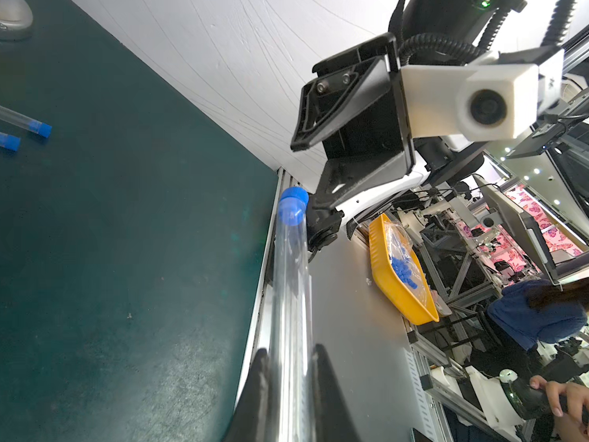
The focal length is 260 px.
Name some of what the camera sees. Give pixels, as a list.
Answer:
- clear test tube (290, 293)

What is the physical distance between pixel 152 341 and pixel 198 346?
0.057 m

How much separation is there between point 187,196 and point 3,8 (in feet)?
1.218

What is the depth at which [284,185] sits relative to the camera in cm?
75.0

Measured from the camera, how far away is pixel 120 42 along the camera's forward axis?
57.8cm

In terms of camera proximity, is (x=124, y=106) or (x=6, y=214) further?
(x=124, y=106)

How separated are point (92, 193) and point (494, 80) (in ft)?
1.418

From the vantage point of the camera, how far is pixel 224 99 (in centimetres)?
68.8

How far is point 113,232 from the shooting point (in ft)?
1.108

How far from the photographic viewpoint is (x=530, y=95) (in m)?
0.153

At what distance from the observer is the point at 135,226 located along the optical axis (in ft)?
1.189

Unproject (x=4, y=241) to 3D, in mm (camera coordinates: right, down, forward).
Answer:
(-291, 19, 256)

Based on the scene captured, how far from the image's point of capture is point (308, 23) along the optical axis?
593mm

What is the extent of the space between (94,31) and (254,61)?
1.119 feet

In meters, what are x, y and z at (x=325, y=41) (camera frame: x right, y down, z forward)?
(0.073, -0.393, 0.614)

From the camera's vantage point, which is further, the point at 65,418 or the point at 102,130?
the point at 102,130

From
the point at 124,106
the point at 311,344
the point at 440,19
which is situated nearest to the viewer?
the point at 311,344

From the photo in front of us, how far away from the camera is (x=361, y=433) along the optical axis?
1.466ft
